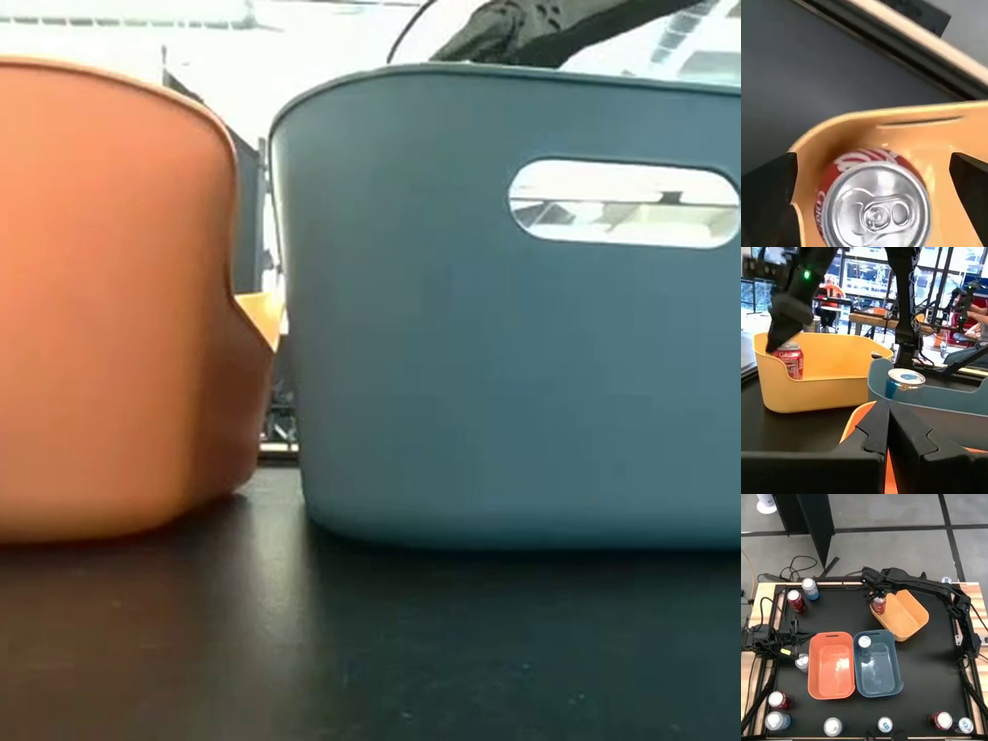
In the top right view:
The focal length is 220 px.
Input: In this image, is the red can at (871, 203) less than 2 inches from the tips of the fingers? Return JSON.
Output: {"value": true}
